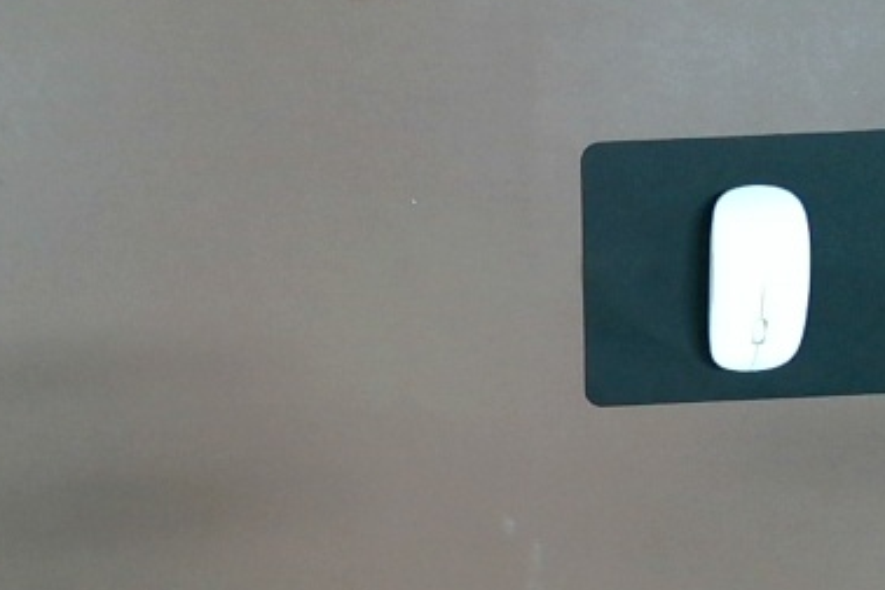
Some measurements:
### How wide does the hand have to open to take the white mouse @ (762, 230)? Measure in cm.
roughly 6.1cm

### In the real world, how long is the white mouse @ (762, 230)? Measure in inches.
roughly 4.4in

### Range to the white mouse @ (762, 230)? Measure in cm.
roughly 53.5cm

